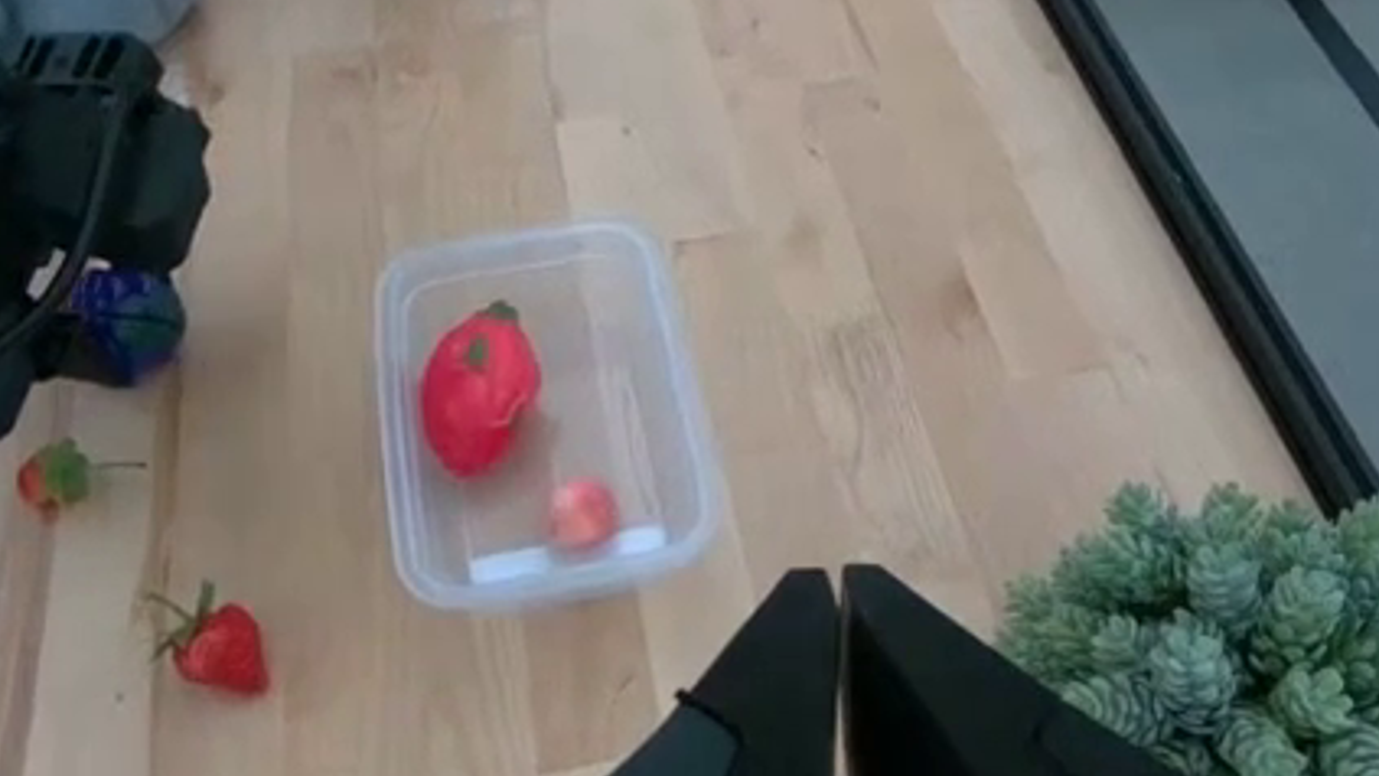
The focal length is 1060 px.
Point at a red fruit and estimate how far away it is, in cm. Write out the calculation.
Position in the image: (480, 379)
Opposite edges: (439, 458), (517, 312)
Apparent size = √((517 − 439)² + (458 − 312)²) = 166 px
Real size ≈ 7.0 cm
Depth = focal length × real size / apparent size = 1060 × 7.0 / 166 = 44.7 cm
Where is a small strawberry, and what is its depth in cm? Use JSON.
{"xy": [213, 647], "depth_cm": 38.8}
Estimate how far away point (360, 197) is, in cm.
54.3
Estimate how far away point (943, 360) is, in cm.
49.7
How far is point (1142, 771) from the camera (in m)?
0.064
